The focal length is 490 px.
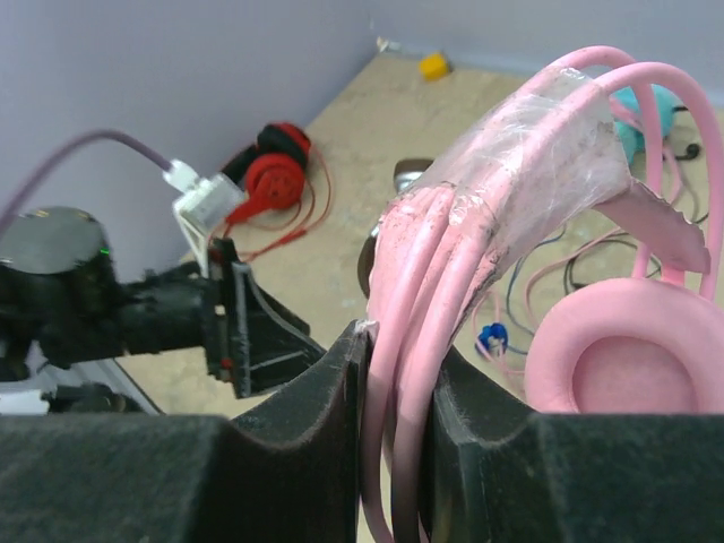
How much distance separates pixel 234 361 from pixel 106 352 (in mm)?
93

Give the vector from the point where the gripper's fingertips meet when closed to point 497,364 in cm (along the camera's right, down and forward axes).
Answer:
(13.4, 8.1, 35.9)

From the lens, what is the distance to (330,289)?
0.658m

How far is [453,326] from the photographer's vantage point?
94 mm

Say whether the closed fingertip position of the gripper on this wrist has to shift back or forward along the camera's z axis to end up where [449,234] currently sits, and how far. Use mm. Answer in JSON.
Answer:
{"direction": "back", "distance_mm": 50}

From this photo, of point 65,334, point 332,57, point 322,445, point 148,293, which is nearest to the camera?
point 322,445

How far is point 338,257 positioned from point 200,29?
1.335 feet

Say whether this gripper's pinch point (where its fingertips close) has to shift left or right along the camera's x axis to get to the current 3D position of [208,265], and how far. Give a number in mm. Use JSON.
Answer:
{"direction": "left", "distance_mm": 122}

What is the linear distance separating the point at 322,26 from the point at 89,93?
411mm

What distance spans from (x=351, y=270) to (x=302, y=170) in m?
0.217

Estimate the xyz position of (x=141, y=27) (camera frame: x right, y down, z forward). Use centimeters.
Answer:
(-30.2, -33.6, 70.1)

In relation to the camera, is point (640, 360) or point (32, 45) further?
point (32, 45)

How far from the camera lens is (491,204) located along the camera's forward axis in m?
0.096

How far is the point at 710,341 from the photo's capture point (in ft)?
0.485

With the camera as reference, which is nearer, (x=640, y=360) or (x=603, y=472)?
(x=603, y=472)

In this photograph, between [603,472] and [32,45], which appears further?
[32,45]

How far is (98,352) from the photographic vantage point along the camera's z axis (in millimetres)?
363

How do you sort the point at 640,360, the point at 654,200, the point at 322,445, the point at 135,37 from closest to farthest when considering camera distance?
1. the point at 322,445
2. the point at 654,200
3. the point at 640,360
4. the point at 135,37

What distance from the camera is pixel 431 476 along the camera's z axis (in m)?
0.091

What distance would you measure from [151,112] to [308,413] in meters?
0.781

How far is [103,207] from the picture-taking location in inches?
29.78

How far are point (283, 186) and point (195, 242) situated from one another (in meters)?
0.381

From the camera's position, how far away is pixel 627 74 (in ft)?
0.406

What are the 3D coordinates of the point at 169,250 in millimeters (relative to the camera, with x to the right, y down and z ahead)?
(-323, -35, 852)

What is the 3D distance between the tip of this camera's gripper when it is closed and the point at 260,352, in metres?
0.242

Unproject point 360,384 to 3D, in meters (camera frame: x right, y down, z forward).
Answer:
(0.000, 0.024, 0.105)

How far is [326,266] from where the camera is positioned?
68.4 centimetres
